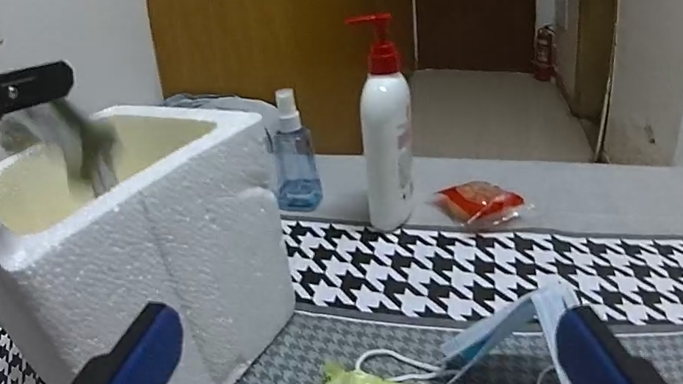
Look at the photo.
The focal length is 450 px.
- the white foam box observed depth: 22.3 centimetres.
- length estimate for the small red packet: 8.6 centimetres.
